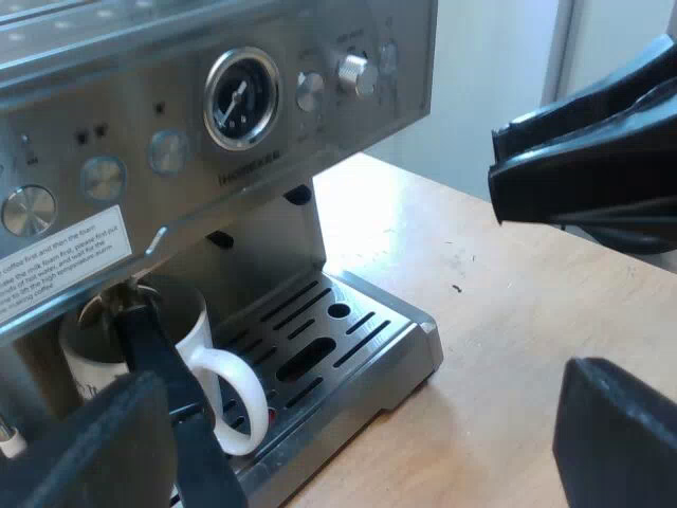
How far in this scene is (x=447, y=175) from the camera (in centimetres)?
155.3

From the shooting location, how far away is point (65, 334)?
354 millimetres

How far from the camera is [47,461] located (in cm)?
8.3

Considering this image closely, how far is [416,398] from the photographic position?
1.683 feet

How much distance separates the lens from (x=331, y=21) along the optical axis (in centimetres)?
31.0

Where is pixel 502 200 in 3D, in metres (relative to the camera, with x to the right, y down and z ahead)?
(0.057, -0.025, 0.234)

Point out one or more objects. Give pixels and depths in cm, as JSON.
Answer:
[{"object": "mug", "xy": [85, 365], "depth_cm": 34.1}, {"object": "slotted drip tray", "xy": [349, 339], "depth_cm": 49.0}, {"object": "wooden table", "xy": [497, 307], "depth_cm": 60.2}]

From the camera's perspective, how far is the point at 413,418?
49.7 centimetres

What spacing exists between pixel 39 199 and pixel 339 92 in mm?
162

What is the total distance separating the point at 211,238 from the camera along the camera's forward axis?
1.242ft

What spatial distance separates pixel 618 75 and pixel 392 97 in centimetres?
16.0

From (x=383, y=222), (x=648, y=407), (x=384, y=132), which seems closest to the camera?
(x=648, y=407)

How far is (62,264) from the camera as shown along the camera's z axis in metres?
0.248

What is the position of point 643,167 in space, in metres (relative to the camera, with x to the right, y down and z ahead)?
(0.093, -0.032, 0.203)

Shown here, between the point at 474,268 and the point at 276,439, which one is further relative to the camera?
the point at 474,268

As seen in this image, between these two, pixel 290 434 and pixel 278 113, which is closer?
pixel 278 113

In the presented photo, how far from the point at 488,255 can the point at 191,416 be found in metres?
0.469

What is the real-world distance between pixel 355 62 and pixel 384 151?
4.565 ft
